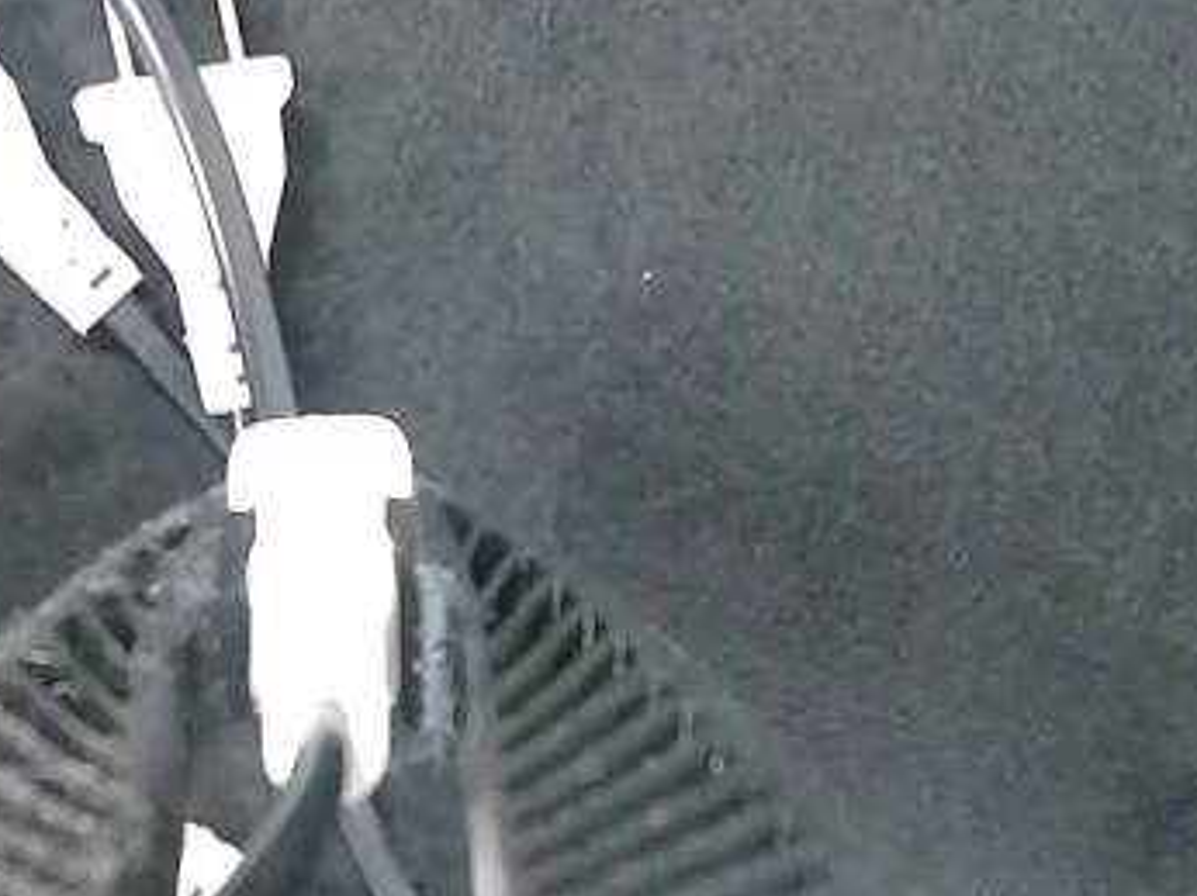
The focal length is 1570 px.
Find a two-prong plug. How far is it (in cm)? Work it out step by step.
Position in the image: (316, 638)
Opposite edges: (250, 607), (396, 607)
Span in pixels = 396 - 250 = 146 px
True span ≈ 1.1 cm
Distance from the camera = focal length × true span / span in pixels = 1570 × 1.1 / 146 = 11.8 cm
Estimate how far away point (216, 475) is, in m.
0.182
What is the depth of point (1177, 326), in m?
0.196
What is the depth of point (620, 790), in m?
0.096
